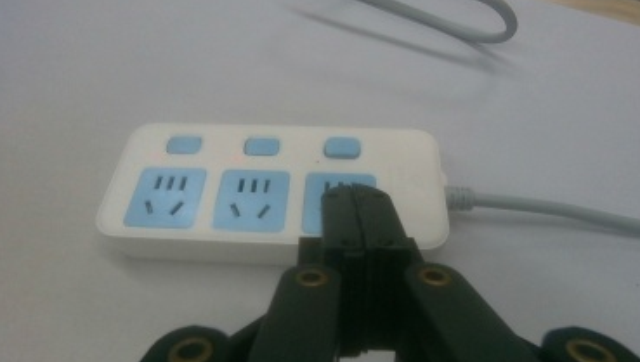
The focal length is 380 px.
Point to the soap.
The camera can't see the soap from here.
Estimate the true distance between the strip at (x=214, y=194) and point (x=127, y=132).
They're about 0.105 m apart.
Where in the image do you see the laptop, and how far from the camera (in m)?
The camera can't see the laptop from here.
